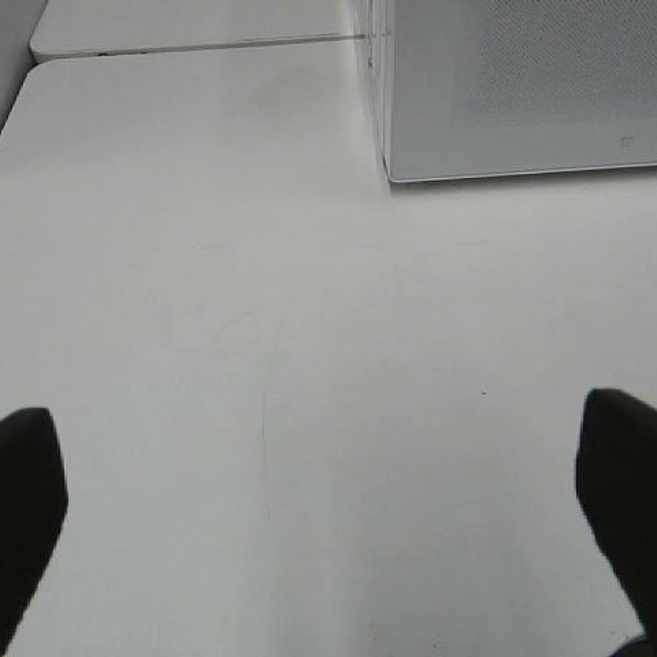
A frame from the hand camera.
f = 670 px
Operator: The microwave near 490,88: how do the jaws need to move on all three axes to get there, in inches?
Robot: 4.6 inches right / 1.7 inches up / 14.4 inches forward
